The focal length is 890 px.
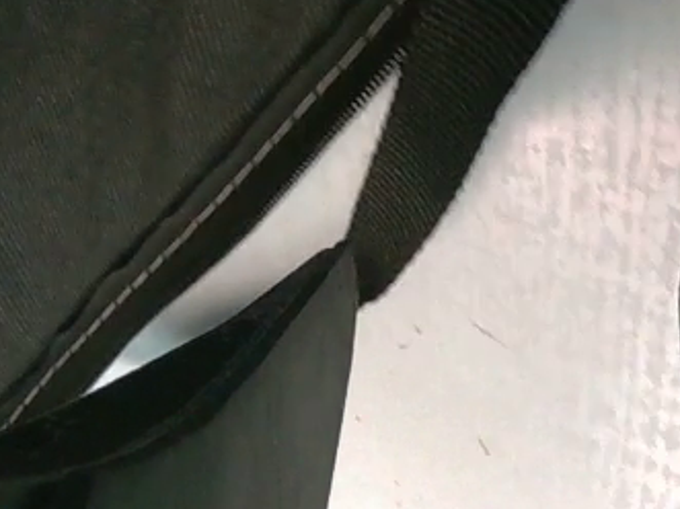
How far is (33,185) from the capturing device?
220 millimetres

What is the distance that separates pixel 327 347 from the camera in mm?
133

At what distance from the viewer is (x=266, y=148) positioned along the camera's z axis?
0.604ft

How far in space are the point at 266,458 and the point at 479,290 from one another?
9.2cm

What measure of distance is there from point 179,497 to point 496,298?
114 millimetres

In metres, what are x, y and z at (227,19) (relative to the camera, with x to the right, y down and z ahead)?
(-0.020, -0.044, 0.168)

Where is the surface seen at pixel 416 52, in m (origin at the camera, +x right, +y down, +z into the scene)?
(0.013, -0.035, 0.152)

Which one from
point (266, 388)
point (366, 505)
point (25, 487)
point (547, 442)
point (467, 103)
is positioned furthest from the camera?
point (366, 505)

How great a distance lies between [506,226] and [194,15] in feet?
0.233

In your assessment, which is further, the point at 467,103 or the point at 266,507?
the point at 467,103

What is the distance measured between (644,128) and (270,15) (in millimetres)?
70

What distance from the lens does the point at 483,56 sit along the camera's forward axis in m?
0.146

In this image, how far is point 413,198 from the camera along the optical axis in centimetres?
17.9

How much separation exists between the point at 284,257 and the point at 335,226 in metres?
0.021

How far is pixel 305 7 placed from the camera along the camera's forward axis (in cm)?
15.7

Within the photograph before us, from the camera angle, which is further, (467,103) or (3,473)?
(467,103)

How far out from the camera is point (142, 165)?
0.202m

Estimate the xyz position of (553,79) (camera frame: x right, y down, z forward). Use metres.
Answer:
(0.036, -0.029, 0.143)

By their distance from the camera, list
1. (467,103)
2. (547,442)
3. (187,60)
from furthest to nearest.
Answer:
(547,442), (187,60), (467,103)

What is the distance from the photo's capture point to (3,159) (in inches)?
8.57

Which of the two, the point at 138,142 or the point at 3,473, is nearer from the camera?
the point at 3,473

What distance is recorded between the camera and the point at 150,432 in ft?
0.274
